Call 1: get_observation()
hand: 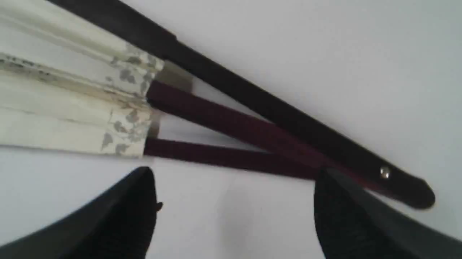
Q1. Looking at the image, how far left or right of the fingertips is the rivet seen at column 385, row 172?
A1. Right by 6.8 centimetres

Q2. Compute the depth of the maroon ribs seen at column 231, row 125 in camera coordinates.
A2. 15.3 centimetres

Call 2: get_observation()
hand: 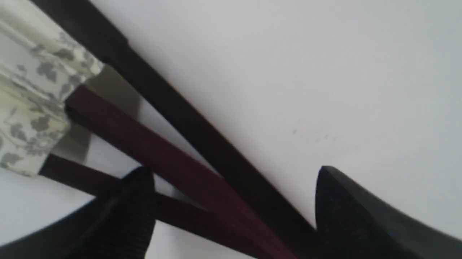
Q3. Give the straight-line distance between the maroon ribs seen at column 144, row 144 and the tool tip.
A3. 3.8 centimetres

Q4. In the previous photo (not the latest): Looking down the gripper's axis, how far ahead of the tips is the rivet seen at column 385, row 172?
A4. 2.6 centimetres

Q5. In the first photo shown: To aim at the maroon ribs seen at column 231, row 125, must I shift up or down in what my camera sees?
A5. Up

